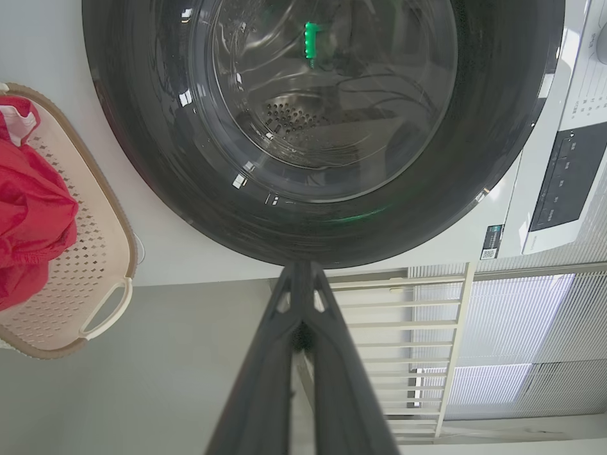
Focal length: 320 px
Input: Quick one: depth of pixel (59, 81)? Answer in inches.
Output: I'd say 14.3 inches.
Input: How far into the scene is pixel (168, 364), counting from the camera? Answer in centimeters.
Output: 77.2 centimeters or so.
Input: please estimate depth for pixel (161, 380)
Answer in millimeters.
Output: Its depth is about 741 millimeters.
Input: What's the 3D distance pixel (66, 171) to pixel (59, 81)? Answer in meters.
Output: Roughly 0.121 meters in a straight line.
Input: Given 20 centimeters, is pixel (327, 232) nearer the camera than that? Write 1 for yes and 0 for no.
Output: 0
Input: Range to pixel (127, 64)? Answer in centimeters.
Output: It's about 31.6 centimeters away.
